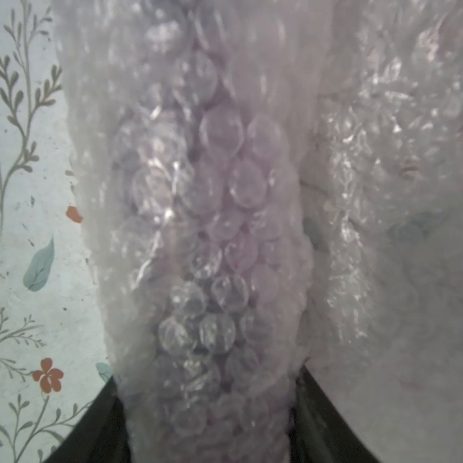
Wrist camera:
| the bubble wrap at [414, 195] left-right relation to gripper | right |
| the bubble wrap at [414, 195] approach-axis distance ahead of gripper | 40 mm |
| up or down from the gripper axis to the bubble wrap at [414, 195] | up |
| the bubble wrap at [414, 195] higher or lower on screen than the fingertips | higher |
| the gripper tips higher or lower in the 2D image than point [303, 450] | higher |
